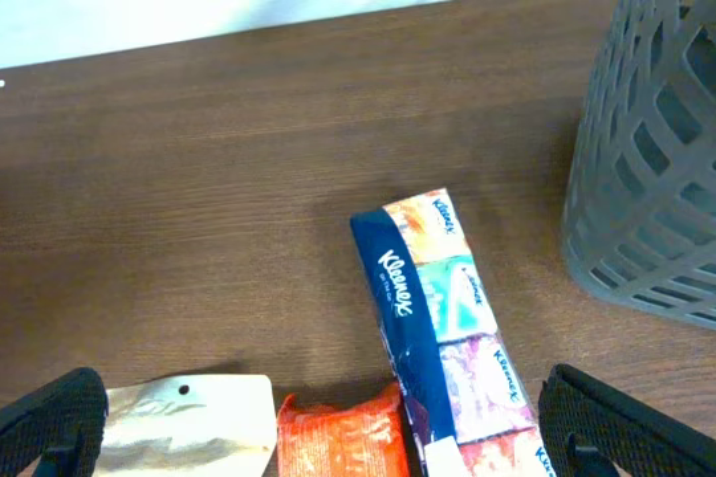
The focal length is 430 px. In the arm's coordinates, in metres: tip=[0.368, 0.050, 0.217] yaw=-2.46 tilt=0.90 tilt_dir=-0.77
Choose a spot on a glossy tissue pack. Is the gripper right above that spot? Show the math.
Glossy tissue pack: at (471, 416)
Going straight down, the gripper lands at: (379, 424)
Gap right in the image ≈ 0.053 m
Gap up in the image ≈ 0.003 m
Image right, in the arm's axes = (cos(yaw), sin(yaw)) = (cos(-2.46), sin(-2.46)) = (-0.777, -0.630)
Image up, in the arm's axes = (-sin(yaw), cos(yaw)) = (0.630, -0.777)
Move = gap right · image right + gap up · image up = 0.053 · (-0.777, -0.630) + 0.003 · (0.630, -0.777) = (-0.039, -0.036) m
New position = tip + move = (0.368, 0.050) + (-0.039, -0.036) = (0.329, 0.014) m
Length of the move = √((-0.039)² + (-0.036)²) = 0.053 m
Lined up (within 0.02 m)? 0.053 ≥ 0.02, so no
